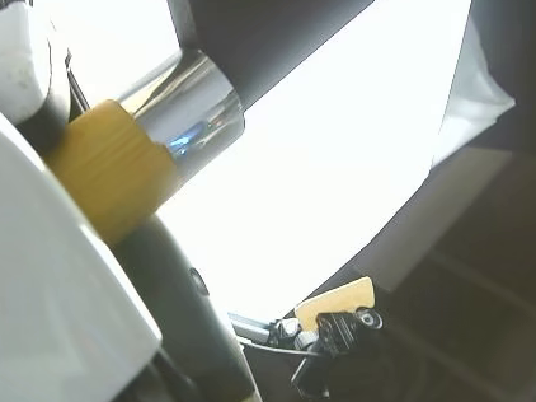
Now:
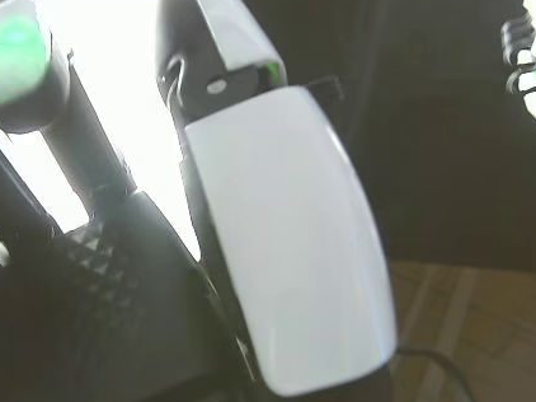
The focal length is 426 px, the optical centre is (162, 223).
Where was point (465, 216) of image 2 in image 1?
out of view
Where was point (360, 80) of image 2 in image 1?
out of view
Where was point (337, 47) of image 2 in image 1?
out of view
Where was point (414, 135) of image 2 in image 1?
out of view
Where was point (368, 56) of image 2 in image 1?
out of view
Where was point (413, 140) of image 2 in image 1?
out of view
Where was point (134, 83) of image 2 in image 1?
out of view
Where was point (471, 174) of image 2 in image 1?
out of view
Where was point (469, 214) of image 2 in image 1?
out of view
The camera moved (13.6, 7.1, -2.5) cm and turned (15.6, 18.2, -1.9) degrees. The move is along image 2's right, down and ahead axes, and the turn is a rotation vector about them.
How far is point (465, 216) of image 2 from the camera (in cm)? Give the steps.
In image 1: out of view, so can't triangulate
Depth by eye ~ 98.6 cm
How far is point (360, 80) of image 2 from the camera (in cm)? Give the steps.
In image 1: out of view, so can't triangulate
Depth by eye ~ 78.6 cm
